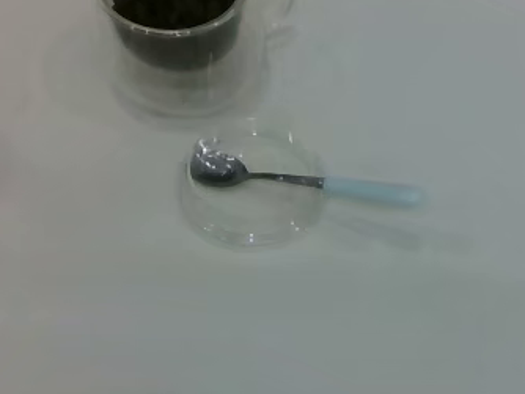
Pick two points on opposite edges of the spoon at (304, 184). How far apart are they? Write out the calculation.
Physical size ≈ 13.1 cm
Edges: (187, 158), (404, 207)
Apparent size = sqrt((404 - 187)^2 + (207 - 158)^2) = 222 px
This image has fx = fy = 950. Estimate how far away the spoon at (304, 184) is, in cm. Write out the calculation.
Depth = focal length * physical size / apparent size = 950 * 13.1 / 222 = 56.1 cm
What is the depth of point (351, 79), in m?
0.610
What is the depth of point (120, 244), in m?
0.540
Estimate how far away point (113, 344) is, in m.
0.508
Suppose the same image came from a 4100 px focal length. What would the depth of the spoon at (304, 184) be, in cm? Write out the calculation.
Depth = focal length * physical size / apparent size = 4100 * 13.1 / 222 = 241.9 cm
